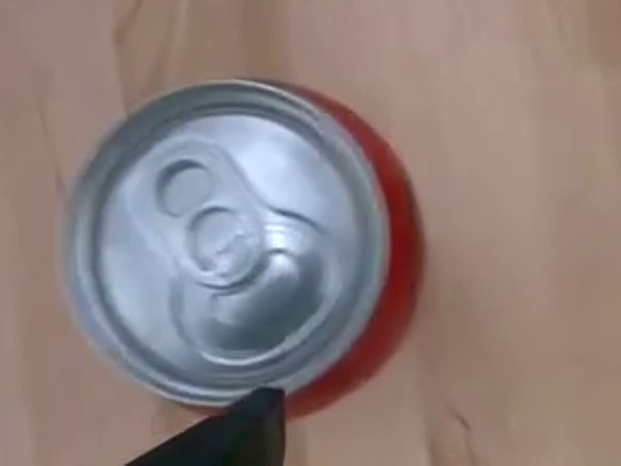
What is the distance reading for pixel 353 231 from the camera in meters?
0.116

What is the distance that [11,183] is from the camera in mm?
259

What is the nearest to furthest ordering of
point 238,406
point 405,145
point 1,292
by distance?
point 238,406
point 405,145
point 1,292

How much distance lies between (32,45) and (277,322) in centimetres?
19.0

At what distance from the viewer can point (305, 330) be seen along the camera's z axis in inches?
4.59

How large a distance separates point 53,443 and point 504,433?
0.155 meters

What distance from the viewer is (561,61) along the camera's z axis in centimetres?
22.8

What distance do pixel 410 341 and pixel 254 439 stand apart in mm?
142

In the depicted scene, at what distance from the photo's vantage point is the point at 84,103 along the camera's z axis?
25.7 cm

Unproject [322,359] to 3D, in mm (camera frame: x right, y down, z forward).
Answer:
(2, 22, 115)

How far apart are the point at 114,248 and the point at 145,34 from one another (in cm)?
15.0

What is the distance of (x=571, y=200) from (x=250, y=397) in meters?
0.158

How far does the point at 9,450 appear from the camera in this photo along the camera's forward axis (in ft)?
0.809

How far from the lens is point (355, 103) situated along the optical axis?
239 mm

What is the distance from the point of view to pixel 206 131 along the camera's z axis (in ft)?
0.396

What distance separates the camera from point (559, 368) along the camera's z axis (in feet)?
0.705

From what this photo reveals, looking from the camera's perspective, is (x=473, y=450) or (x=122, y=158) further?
(x=473, y=450)

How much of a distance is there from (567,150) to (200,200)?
0.487 feet

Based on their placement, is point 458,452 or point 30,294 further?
point 30,294

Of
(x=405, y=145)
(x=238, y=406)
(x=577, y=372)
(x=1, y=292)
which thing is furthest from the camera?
(x=1, y=292)

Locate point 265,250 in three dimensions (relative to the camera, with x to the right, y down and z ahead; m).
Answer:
(-0.007, 0.003, 0.118)

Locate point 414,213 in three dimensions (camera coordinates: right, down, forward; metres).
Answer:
(0.036, -0.007, 0.231)
